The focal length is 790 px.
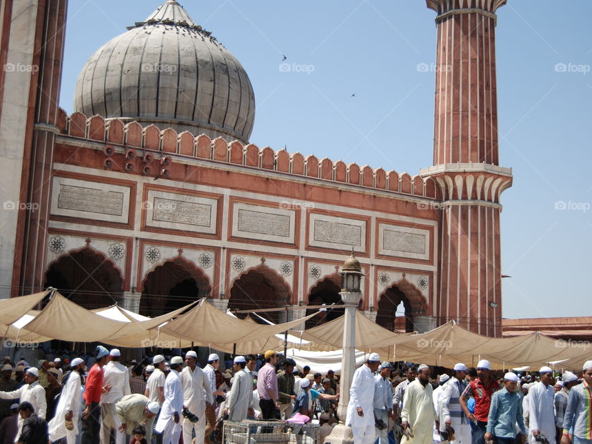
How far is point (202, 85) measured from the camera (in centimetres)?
2129

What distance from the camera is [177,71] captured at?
2100 cm

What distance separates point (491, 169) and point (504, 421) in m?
14.0

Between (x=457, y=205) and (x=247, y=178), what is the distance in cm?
585

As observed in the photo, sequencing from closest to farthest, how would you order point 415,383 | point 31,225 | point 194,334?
1. point 415,383
2. point 194,334
3. point 31,225

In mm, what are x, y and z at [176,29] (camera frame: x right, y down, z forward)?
(-3404, -5480, 22401)

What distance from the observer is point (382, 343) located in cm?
1233

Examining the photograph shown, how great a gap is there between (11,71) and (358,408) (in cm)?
1067

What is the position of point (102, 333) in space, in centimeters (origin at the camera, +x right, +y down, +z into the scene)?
(-266, 153, 1078)

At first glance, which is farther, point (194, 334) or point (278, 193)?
point (278, 193)

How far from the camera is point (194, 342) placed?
1191 centimetres

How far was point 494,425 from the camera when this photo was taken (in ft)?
23.6

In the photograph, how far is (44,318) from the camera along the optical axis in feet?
34.0

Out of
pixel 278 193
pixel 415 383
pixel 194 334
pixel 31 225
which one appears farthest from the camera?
pixel 278 193

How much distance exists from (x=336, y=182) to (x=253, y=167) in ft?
7.48

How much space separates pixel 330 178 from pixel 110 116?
6295mm

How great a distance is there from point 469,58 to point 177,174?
28.6 feet

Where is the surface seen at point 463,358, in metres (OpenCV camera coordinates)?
(2.96, 2.42, 13.96)

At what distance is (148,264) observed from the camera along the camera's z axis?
16.9 meters

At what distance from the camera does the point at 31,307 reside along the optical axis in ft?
33.9

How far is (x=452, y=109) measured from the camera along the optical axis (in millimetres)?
20914

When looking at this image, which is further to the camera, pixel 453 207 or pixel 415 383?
pixel 453 207
